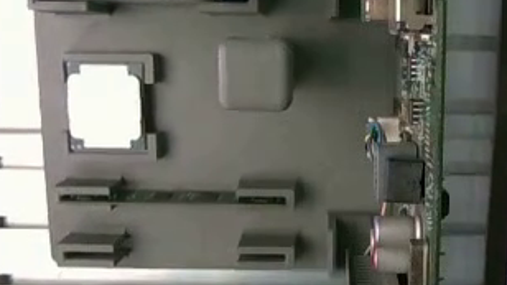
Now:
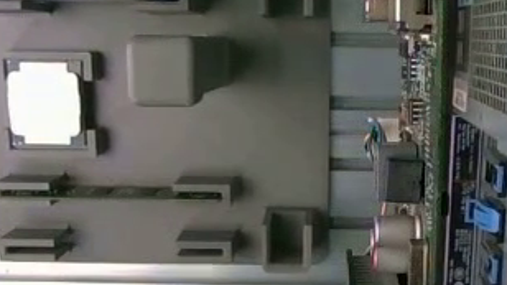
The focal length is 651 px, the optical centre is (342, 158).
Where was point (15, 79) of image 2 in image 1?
[75, 82]
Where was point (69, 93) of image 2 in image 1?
[130, 96]
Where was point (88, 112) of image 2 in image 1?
[148, 116]
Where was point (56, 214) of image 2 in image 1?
[114, 219]
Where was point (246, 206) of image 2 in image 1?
[307, 211]
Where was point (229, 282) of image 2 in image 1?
out of view
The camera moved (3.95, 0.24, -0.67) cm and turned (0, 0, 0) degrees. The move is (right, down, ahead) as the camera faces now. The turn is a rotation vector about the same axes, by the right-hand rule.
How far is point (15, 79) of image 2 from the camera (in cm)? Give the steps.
Match in image 1: (75, 82)
Lens distortion: small
With the camera's turn undone = (75, 82) rotated by (0, 0, 0) degrees = (75, 82)
Parallax in x = 75 - 15 = 60 px
Pixels from centre = 75 - 342 = -267 px
Depth = (focal length · move right - pixels from centre · move ahead) / parallax = (651 · 3.95 - (-267) · (-0.67)) / 60 = (2571.45 - 178.89) / 60 = 2392.56 / 60 = 39.9 cm
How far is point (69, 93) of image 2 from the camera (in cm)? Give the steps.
Match in image 1: (130, 96)
Lens distortion: small
With the camera's turn undone = (130, 96) rotated by (0, 0, 0) degrees = (130, 96)
Parallax in x = 130 - 69 = 61 px
Pixels from centre = 130 - 342 = -212 px
Depth = (focal length · move right - pixels from centre · move ahead) / parallax = (651 · 3.95 - (-212) · (-0.67)) / 61 = (2571.45 - 142.04) / 61 = 2429.41 / 61 = 39.8 cm
